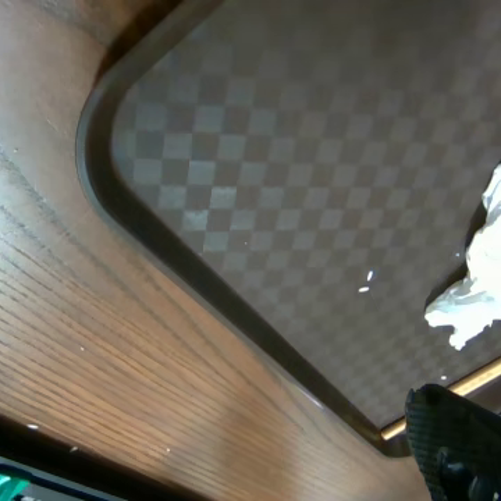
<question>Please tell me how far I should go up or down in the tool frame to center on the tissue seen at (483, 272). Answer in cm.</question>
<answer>Down: 6.1 cm</answer>
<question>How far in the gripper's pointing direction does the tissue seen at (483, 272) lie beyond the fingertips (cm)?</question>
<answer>17.2 cm</answer>
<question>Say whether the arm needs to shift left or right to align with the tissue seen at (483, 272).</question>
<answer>Right</answer>
